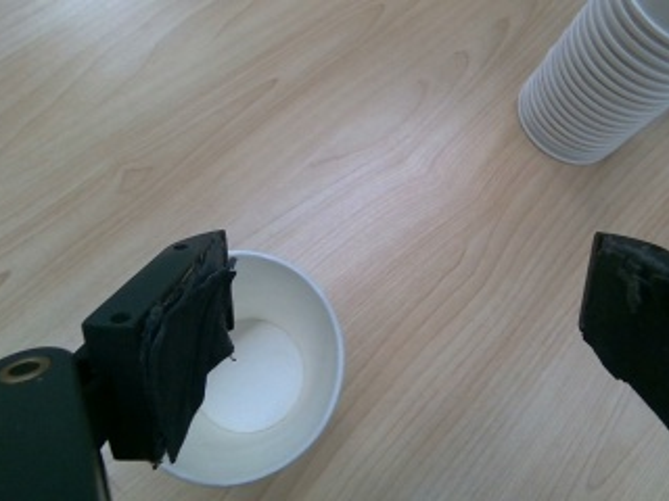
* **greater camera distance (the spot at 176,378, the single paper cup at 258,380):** the single paper cup at 258,380
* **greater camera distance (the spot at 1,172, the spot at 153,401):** the spot at 1,172
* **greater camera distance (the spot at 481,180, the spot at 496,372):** the spot at 481,180
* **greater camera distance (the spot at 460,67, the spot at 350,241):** the spot at 460,67
